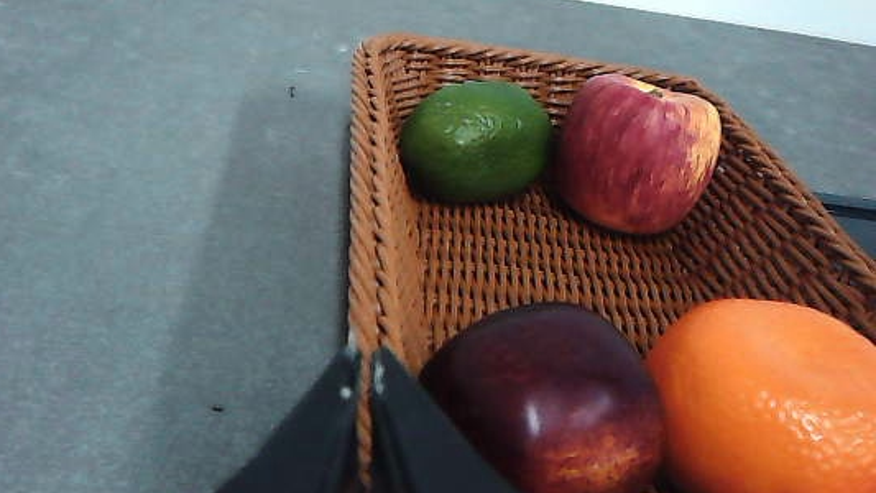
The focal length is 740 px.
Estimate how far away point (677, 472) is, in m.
0.22
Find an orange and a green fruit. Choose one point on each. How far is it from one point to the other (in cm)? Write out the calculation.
Orange: at (769, 410), depth ~ 20.6 cm
Green fruit: at (477, 138), depth ~ 33.3 cm
Gap across the image ~ 10.4 cm
Depth gap = 33.3 - 20.6 = 12.7 cm
Total distance = sqrt(gap across the image**2 + depth gap**2) = sqrt(10.4**2 + 12.7**2) = 16.4 cm
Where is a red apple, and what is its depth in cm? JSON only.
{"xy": [638, 153], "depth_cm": 32.7}
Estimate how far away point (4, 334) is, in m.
0.27
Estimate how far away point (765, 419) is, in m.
0.20
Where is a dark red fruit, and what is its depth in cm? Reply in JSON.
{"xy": [548, 403], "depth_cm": 19.1}
